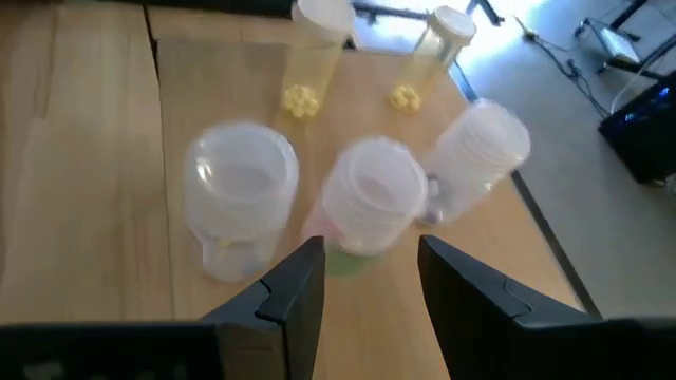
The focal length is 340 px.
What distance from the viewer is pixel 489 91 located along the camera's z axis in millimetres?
2073

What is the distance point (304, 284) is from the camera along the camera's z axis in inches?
2.86

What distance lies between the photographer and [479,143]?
0.138 m

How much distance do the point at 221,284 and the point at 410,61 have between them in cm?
16.3

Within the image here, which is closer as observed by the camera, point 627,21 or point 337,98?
point 337,98

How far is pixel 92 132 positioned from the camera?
300 mm

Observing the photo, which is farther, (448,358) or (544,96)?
(544,96)

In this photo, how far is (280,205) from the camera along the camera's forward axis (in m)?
0.099

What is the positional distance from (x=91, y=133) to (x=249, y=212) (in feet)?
0.946

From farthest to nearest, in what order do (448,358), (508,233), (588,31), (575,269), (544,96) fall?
1. (588,31)
2. (544,96)
3. (575,269)
4. (508,233)
5. (448,358)

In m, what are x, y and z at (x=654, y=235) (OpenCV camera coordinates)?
(1.687, 0.254, 1.845)

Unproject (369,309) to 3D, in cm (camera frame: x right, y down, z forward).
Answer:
(1.1, 5.2, 14.9)

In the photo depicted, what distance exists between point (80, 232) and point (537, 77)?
268.8 cm

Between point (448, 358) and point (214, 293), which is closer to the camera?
point (448, 358)

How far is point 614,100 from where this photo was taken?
2465mm

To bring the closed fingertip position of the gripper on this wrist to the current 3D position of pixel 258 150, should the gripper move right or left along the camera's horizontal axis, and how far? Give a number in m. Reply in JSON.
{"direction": "left", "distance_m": 0.036}

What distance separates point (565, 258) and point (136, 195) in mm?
1781

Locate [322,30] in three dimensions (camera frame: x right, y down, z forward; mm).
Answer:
(-9, -67, 142)

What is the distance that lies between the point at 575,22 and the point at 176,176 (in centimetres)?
384.8

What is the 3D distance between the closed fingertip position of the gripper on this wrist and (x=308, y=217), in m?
0.050

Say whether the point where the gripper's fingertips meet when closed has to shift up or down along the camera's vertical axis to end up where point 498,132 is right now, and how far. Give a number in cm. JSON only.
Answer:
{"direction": "up", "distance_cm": 4.2}

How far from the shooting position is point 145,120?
32.2 cm

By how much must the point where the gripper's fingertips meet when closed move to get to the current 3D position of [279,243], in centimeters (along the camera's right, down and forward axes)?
(-3.9, 0.5, 4.2)

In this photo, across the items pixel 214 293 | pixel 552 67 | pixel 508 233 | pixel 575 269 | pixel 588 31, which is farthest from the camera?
pixel 588 31

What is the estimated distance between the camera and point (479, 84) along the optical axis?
2078mm

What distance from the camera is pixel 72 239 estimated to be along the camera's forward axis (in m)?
0.254

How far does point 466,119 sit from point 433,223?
0.194ft
